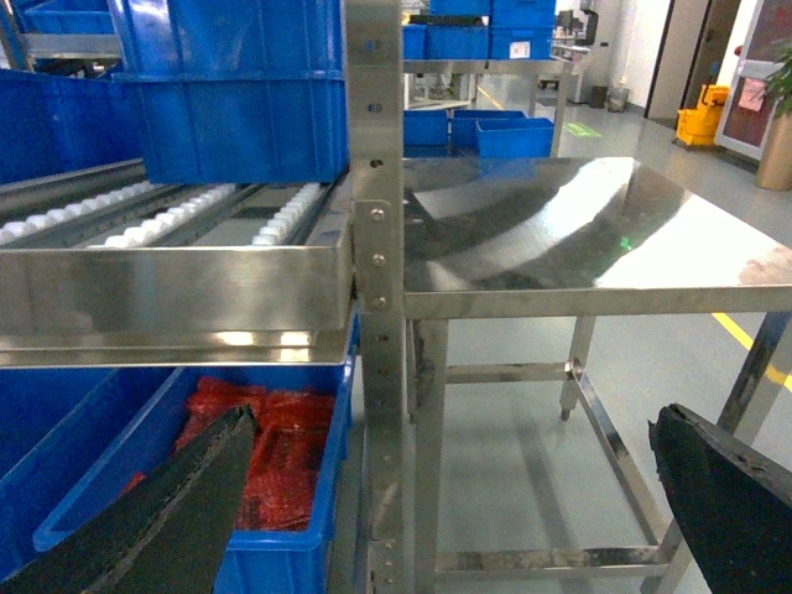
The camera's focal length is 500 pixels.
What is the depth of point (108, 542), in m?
0.063
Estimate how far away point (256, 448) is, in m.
0.864
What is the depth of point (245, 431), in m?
0.095
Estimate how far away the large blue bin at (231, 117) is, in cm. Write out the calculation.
True span ≈ 15.5 cm
Endpoints: (231, 79), (232, 182)
Apparent span = √((232 - 231)² + (182 - 79)²) = 103 px
Depth = focal length × true span / apparent span = 500 × 15.5 / 103 = 75.2 cm
